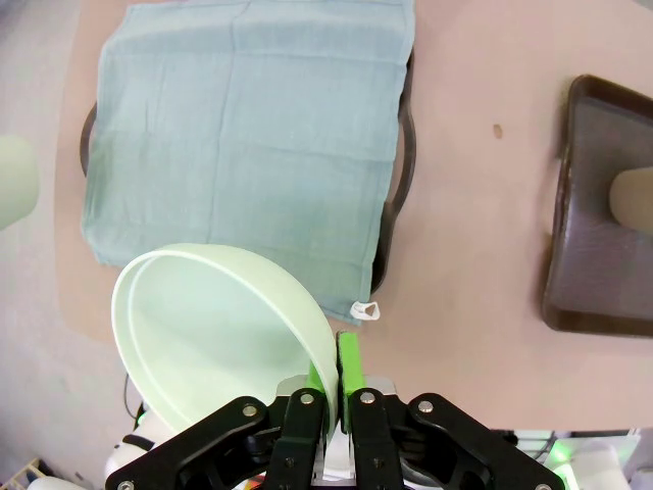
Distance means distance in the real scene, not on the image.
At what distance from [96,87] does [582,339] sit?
0.729 m

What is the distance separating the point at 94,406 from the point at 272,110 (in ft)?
6.941

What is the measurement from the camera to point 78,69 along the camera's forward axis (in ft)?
1.375

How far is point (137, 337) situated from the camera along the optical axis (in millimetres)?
160

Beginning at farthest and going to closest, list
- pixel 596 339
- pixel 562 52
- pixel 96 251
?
1. pixel 96 251
2. pixel 596 339
3. pixel 562 52

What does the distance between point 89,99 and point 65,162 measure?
102mm

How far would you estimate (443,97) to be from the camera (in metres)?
0.355

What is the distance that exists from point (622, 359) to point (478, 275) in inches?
10.11

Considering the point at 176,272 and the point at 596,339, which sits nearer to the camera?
the point at 176,272

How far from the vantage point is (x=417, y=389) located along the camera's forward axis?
0.421m

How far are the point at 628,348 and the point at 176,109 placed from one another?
65.2cm

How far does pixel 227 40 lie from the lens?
1.187 feet

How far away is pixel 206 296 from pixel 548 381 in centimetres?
42.7

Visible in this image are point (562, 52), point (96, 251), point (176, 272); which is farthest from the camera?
point (96, 251)

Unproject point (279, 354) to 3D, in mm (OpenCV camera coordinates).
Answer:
(-23, 47, 167)

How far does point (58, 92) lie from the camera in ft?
4.298

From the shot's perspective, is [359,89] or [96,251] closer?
[359,89]

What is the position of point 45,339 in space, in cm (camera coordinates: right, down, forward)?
(-166.1, 50.7, 169.0)

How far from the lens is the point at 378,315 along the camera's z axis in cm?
38.9

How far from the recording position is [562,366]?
0.384m

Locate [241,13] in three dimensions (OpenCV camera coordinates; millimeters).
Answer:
(-100, -275, 358)

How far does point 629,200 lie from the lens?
291 millimetres

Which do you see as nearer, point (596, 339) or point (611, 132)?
point (611, 132)
